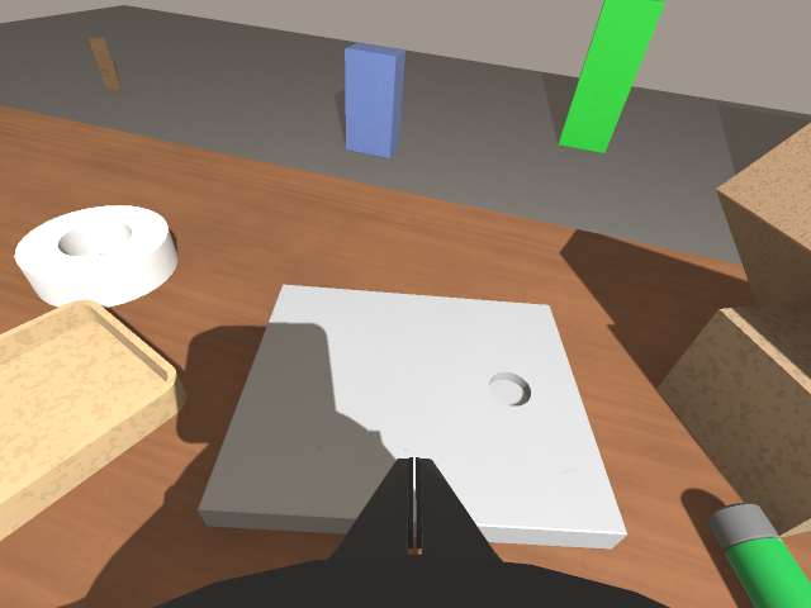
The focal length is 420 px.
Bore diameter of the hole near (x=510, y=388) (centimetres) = 1.7 cm
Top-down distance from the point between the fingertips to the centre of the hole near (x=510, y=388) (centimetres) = 7.0 cm
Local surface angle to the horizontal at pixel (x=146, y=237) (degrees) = 0 degrees
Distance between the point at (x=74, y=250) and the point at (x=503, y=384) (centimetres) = 22.7 cm
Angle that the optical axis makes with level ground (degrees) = 42 degrees
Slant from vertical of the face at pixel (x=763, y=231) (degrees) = 47 degrees
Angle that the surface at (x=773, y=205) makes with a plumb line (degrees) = 43 degrees
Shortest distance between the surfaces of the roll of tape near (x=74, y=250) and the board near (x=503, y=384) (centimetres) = 6.6 cm
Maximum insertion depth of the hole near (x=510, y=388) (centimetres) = 0.5 cm
